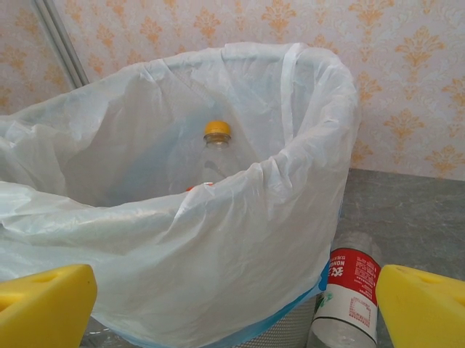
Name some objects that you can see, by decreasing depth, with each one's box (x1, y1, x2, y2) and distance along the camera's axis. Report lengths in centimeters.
1. clear plastic bottle: [196, 120, 240, 184]; 34.4 cm
2. white plastic bag: [0, 43, 360, 347]; 28.1 cm
3. clear plastic bottle: [307, 232, 381, 348]; 27.5 cm

